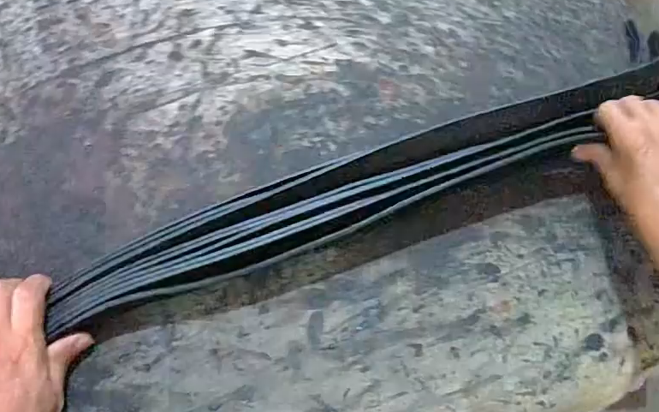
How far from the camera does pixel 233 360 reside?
364 millimetres

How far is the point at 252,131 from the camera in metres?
0.451

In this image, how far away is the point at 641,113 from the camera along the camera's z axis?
402 millimetres

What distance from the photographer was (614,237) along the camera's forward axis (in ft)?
1.459

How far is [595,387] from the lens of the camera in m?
0.388

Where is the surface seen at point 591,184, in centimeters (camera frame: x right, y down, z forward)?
(24.9, -3.1, 46.4)

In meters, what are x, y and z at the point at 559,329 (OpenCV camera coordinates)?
(0.191, 0.095, 0.400)

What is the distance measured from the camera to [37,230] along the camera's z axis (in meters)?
0.392

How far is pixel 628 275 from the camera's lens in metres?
0.429

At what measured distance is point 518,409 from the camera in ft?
1.208

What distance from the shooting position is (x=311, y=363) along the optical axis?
37.0cm
